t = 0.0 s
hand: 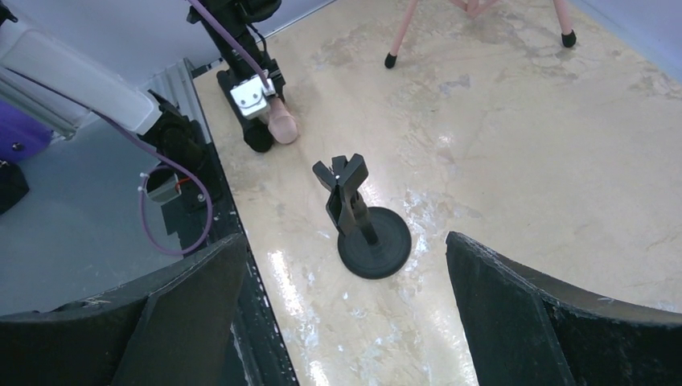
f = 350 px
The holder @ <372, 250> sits 20.3 inches from the camera.
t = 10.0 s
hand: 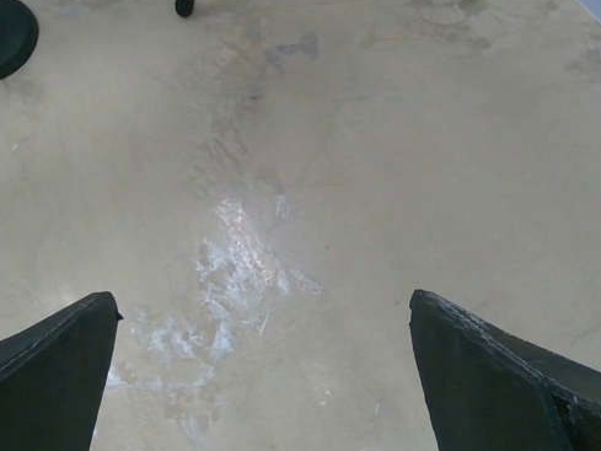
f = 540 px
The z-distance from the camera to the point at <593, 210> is 18.7 inches.
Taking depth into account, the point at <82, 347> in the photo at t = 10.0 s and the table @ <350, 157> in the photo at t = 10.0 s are 16.0 inches apart.
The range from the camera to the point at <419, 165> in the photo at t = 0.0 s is 22.2 inches.
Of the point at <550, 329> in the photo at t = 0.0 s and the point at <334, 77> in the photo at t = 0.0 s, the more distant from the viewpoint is the point at <334, 77> in the photo at t = 0.0 s.
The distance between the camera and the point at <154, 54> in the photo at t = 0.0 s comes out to 30.0 inches.
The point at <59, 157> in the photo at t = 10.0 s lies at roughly 20.6 inches from the camera.
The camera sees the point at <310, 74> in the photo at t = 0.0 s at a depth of 27.4 inches.
